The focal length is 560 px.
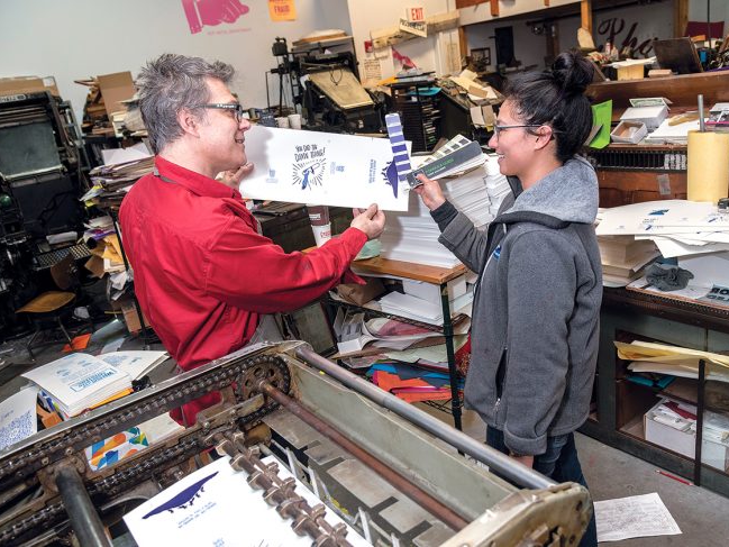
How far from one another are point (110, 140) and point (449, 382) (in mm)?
3559

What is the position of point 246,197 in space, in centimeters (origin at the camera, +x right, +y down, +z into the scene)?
(-39, -26, 187)

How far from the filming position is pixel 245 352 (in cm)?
111

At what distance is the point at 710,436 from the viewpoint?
1896 mm

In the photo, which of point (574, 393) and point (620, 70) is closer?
point (574, 393)

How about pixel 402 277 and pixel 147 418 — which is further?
pixel 402 277

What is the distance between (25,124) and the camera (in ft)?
13.3

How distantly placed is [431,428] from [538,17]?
606 cm

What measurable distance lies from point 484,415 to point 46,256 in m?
3.92

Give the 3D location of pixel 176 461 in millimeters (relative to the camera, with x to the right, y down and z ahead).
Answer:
(-349, 349, 1041)

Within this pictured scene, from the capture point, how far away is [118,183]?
3.40 meters

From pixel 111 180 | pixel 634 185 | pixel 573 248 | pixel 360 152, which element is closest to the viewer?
pixel 573 248

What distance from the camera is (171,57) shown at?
5.00 ft

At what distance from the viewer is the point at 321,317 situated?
2.90m

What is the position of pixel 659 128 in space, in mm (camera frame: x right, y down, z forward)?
(1093, -536, 2053)

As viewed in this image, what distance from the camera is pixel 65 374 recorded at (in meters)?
2.21

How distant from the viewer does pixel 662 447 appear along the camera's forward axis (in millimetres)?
2058

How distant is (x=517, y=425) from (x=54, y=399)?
1.69 meters

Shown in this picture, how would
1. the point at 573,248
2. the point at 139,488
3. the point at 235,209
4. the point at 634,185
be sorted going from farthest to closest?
the point at 634,185, the point at 235,209, the point at 573,248, the point at 139,488

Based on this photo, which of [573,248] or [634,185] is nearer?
[573,248]

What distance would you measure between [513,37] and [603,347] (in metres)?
4.94

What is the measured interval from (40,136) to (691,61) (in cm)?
416

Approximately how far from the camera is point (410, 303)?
2.12 meters
